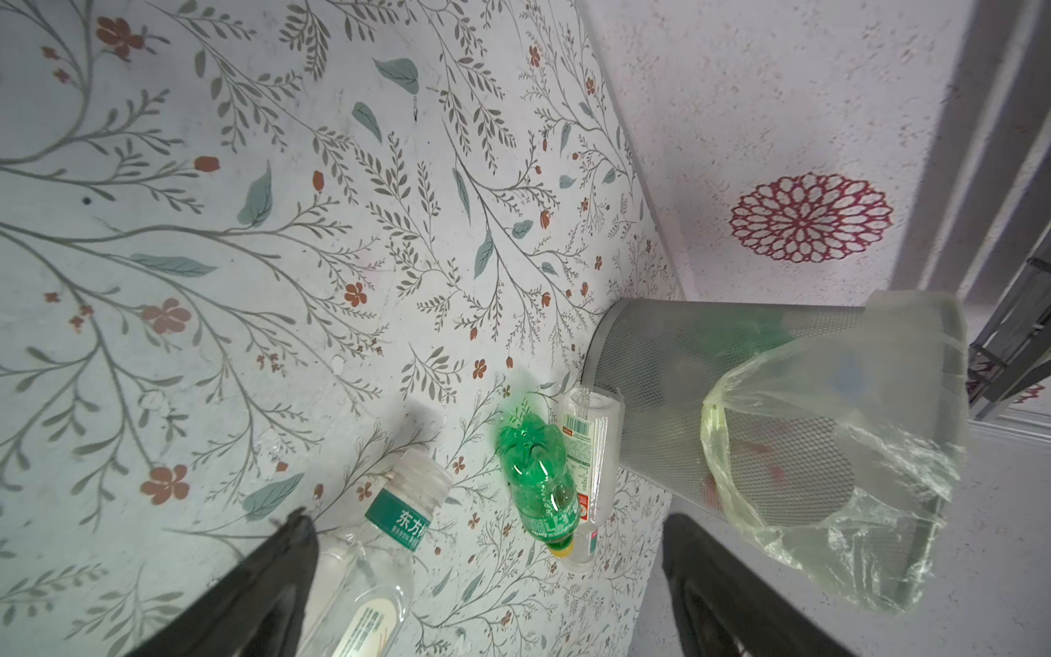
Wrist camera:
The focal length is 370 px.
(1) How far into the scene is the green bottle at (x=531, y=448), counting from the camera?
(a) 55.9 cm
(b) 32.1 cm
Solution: b
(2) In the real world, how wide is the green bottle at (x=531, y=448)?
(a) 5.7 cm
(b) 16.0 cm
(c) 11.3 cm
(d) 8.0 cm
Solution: a
